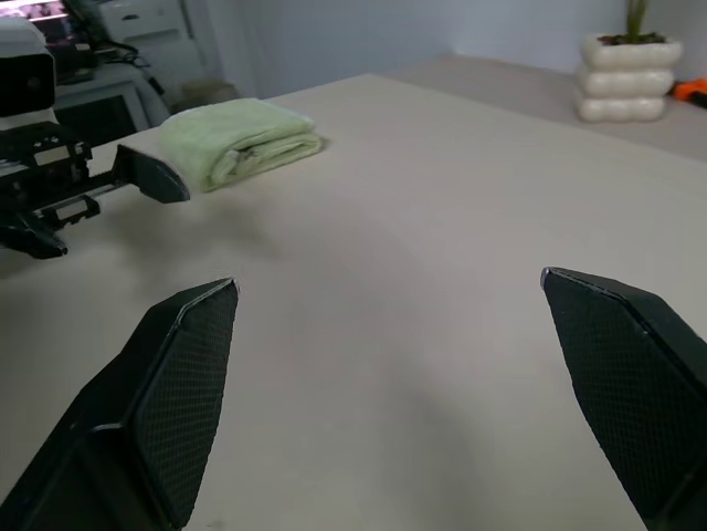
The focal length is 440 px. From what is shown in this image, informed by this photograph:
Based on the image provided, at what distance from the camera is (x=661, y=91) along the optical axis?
46.9 cm

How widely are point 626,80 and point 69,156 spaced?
533 millimetres

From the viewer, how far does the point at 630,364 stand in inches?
2.75

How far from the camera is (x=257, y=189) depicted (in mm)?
440

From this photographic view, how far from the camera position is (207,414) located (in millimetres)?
77

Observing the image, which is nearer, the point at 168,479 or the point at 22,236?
the point at 168,479

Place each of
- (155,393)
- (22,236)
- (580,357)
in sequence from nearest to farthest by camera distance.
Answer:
(155,393), (580,357), (22,236)

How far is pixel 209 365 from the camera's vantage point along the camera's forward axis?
0.080 metres

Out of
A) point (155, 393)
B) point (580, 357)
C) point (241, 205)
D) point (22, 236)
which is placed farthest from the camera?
point (241, 205)

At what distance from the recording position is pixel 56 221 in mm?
276

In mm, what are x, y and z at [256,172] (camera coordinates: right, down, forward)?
(-99, -100, 469)

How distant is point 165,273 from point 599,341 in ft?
1.027

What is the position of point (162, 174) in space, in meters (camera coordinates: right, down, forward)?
(-0.115, -0.056, 0.269)

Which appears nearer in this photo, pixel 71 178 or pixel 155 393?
pixel 155 393

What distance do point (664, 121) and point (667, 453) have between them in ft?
1.813

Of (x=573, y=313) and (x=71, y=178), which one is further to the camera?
(x=71, y=178)

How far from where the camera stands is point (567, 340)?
0.091 metres

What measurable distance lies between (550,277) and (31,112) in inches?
12.34

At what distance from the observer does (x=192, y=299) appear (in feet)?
0.258

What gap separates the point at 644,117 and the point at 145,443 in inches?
23.12

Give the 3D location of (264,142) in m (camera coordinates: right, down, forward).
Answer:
(-0.090, -0.130, 0.461)

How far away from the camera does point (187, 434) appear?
6.9 centimetres
